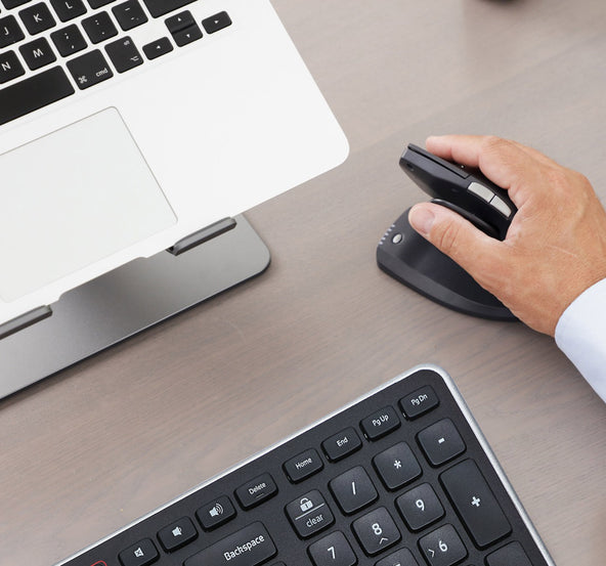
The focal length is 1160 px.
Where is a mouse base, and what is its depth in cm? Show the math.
Pixel: (434, 273)
Opposite edges: (383, 237), (516, 319)
Apparent size = sqrt((516 - 383)^2 + (319 - 237)^2) = 156 px
True size: about 7.4 cm
Depth = focal length * true size / apparent size = 1160 * 7.4 / 156 = 55.0 cm
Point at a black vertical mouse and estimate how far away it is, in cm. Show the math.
Pixel: (428, 257)
Opposite edges: (442, 159), (448, 306)
Apparent size = sqrt((448 - 442)^2 + (306 - 159)^2) = 147 px
True size: about 6.9 cm
Depth = focal length * true size / apparent size = 1160 * 6.9 / 147 = 54.4 cm
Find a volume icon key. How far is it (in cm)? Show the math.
Pixel: (216, 513)
Opposite edges: (200, 521), (232, 504)
Apparent size = sqrt((232 - 200)^2 + (521 - 504)^2) = 36 px
True size: about 1.6 cm
Depth = focal length * true size / apparent size = 1160 * 1.6 / 36 = 51.6 cm
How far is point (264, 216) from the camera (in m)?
0.572
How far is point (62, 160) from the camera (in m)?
0.505
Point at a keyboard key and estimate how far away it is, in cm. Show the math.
Pixel: (475, 504)
Opposite edges: (455, 466), (495, 540)
Apparent size = sqrt((495 - 455)^2 + (540 - 466)^2) = 84 px
True size: about 3.6 cm
Depth = focal length * true size / apparent size = 1160 * 3.6 / 84 = 49.7 cm
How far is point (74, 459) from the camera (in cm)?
53.2
